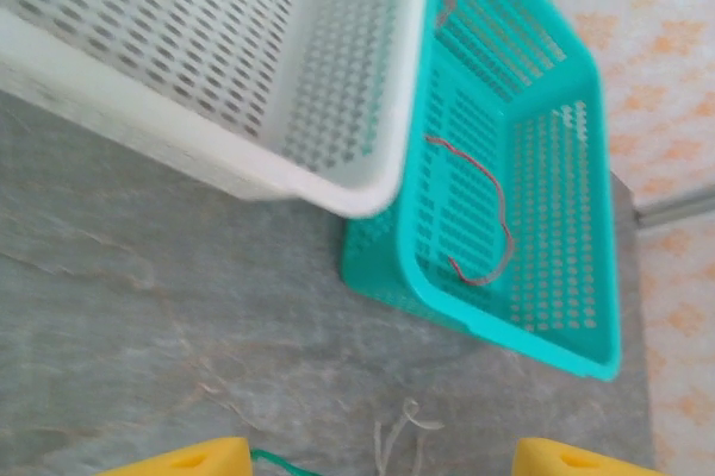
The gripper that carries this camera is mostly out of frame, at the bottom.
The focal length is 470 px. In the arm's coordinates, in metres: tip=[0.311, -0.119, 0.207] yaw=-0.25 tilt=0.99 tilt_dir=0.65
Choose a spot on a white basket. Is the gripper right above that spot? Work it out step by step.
White basket: at (266, 98)
Where the gripper would land: (120, 433)
Gap right in the picture ≈ 0.064 m
Gap up in the picture ≈ 0.223 m
Picture right, in the arm's axes = (cos(yaw), sin(yaw)) = (cos(-0.25), sin(-0.25)) = (0.969, -0.247)
Picture up, in the arm's axes = (-sin(yaw), cos(yaw)) = (0.247, 0.969)
Move = gap right × picture right + gap up × picture up = 0.064 × (0.969, -0.247) + 0.223 × (0.247, 0.969) = (0.117, 0.200) m
Target = tip + move = (0.311, -0.119) + (0.117, 0.200) = (0.428, 0.081) m
Length of the move = √(0.117² + 0.200²) = 0.232 m
Lined up (within 0.02 m)? 0.232 ≥ 0.02, so no
